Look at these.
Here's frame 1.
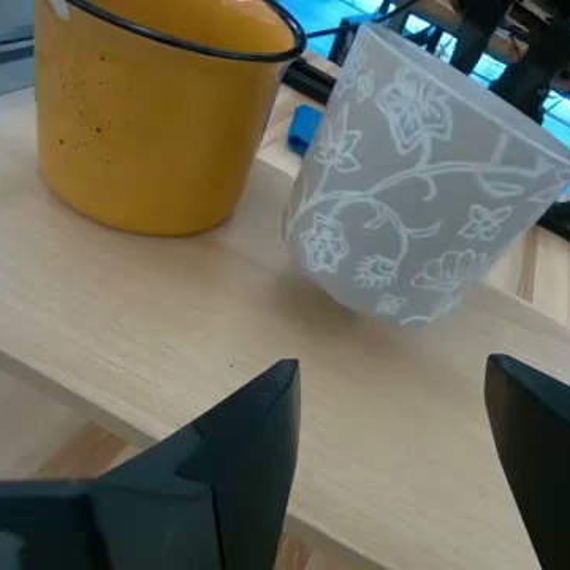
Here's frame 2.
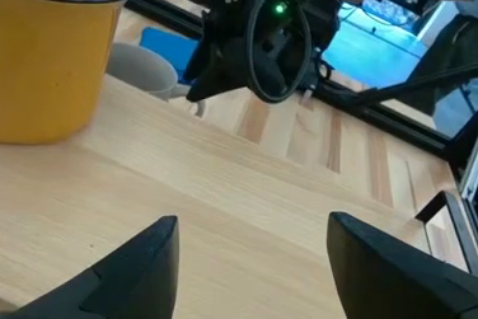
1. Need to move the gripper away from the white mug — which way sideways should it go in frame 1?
left
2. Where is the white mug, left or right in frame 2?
left
